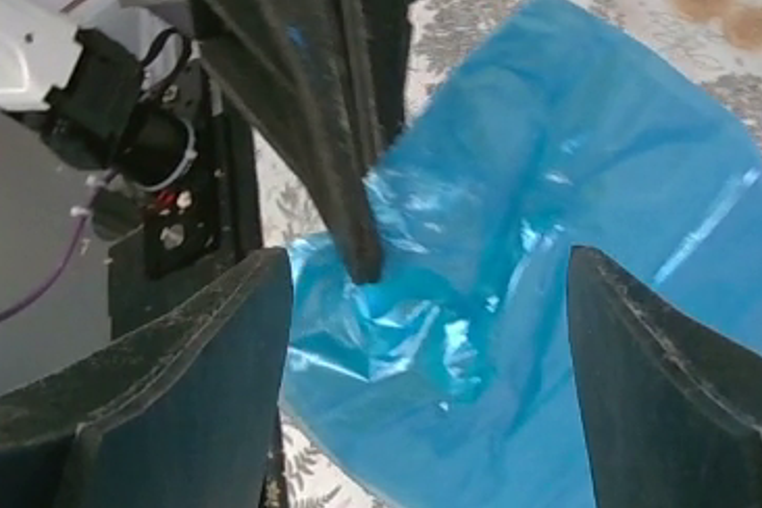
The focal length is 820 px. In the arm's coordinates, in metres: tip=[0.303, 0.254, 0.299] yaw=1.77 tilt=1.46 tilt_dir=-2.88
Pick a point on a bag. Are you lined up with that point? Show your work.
Bag: at (427, 377)
Spot straight below the gripper: (485, 309)
Offset right in the picture ~ -0.016 m
Offset up in the picture ~ -0.011 m
Picture right, in the arm's axes = (cos(yaw), sin(yaw)) = (cos(1.77), sin(1.77)) = (-0.198, 0.980)
Picture up, in the arm's axes = (-sin(yaw), cos(yaw)) = (-0.980, -0.198)
Move = offset right * picture right + offset up * picture up = -0.016 * (-0.198, 0.980) + (-0.011) * (-0.980, -0.198) = (0.014, -0.014) m
New position = tip + move = (0.303, 0.254) + (0.014, -0.014) = (0.317, 0.240) m
Distance to move = sqrt(0.014**2 + (-0.014)**2) = 0.01980 m
Lined up (within 0.02 m)? 0.01980 < 0.02, so yes
